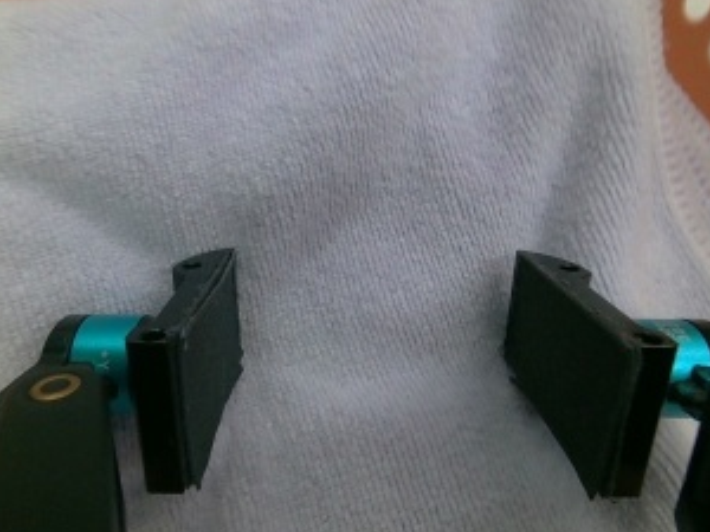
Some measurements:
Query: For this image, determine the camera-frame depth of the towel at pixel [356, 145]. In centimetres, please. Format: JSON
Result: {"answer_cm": 12.0}
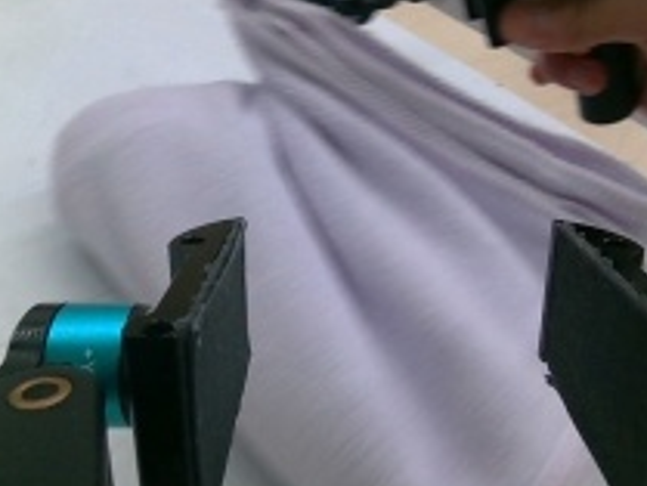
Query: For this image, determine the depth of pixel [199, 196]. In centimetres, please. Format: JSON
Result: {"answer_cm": 20.0}
